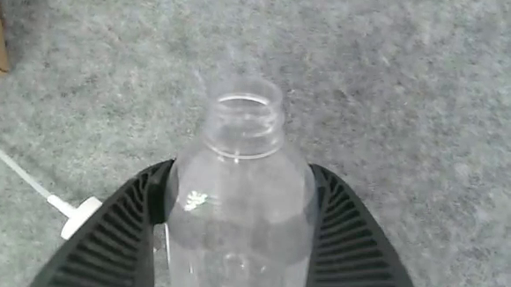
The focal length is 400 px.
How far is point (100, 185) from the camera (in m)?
0.211
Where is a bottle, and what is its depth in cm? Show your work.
Position in the image: (212, 224)
Endpoints: (165, 199), (315, 199)
Size in pixels = 315 - 165 = 150 px
True size: about 4.5 cm
Distance from the camera = focal length * true size / size in pixels = 400 * 4.5 / 150 = 12.0 cm
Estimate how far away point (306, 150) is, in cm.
21.3
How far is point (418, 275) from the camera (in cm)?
20.1
